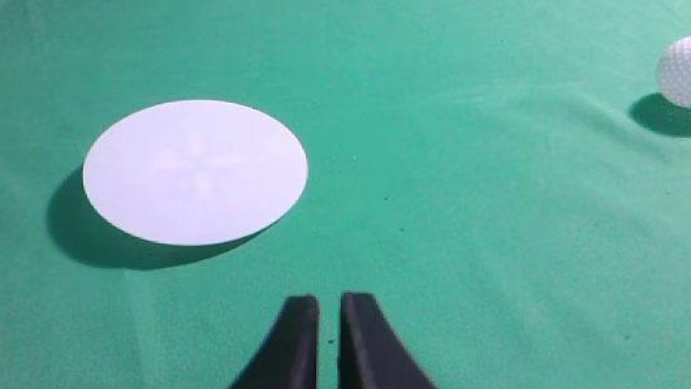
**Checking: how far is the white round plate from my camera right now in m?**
approx. 0.341 m

